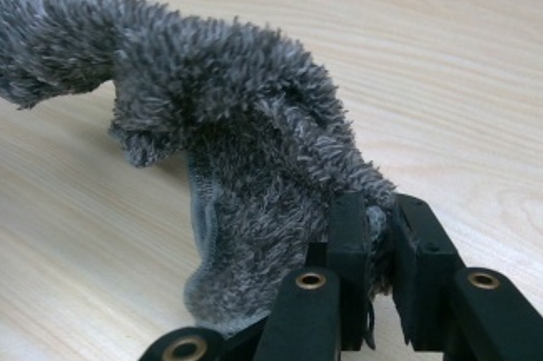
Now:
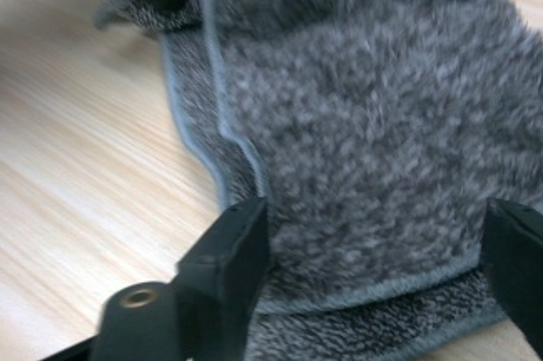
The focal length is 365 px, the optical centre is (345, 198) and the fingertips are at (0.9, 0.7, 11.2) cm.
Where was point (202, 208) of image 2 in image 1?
[169, 264]
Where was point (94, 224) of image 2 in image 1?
[84, 278]
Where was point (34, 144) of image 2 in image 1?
[37, 217]
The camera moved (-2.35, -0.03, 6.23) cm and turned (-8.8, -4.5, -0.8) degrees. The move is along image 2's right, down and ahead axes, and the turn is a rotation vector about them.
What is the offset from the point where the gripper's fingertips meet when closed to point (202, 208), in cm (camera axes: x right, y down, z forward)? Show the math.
In image 1: (169, 264)
Lens distortion: small
With the camera's turn undone = (169, 264) rotated by (8.8, 4.5, 0.8) degrees = (205, 204)
Parallax in y = 204 - 208 = -4 px, too small to triangulate
Estimated depth ≈ 14.5 cm
Right of the camera = (x - centre x) × depth / focal length = (202 - 345) × 14.5 / 365 = -5.7 cm
Down from the camera = (y - centre y) × depth / focal length = (208 - 198) × 14.5 / 365 = 0.4 cm
From the fingertips = (right, down, depth) - fingertips = (-5.7, 0.4, 14.5) - (0.9, 0.7, 11.2) = (-6.6, -0.3, 3.3) cm
Is that point where the fingertips would close? no
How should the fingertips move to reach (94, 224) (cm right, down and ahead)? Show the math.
In image 1: (84, 278)
Lens distortion: small
With the camera's turn undone = (84, 278) rotated by (8.8, 4.5, 0.8) degrees = (129, 215)
Parallax in x = 129 - 94 = 35 px
Pixels from centre = 129 - 345 = -216 px
Depth = (focal length × move right - pixels from centre × move ahead) / parallax = (365 × (-2.35) - (-216) × 6.23) / 35 = (-857.75 - (-1345.68)) / 35 = 487.93 / 35 = 13.9 cm
Right of the camera = (x - centre x) × depth / focal length = (94 - 345) × 13.9 / 365 = -9.6 cm
Down from the camera = (y - centre y) × depth / focal length = (224 - 198) × 13.9 / 365 = 1.0 cm
From the fingertips = (right, down, depth) - fingertips = (-9.6, 1.0, 13.9) - (0.9, 0.7, 11.2) = (-10.5, 0.3, 2.7) cm
Is that point where the fingertips would close? no
